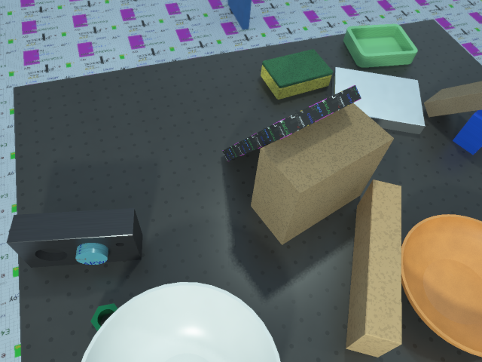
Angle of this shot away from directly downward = 35°
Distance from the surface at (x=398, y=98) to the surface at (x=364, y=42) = 0.16 metres
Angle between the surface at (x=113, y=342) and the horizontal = 65°
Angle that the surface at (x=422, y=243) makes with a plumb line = 54°
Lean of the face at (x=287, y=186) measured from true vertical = 0°
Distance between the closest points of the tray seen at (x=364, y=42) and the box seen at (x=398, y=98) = 0.03 metres
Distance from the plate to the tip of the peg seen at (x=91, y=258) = 0.01 metres
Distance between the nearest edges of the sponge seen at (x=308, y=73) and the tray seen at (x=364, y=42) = 0.07 metres
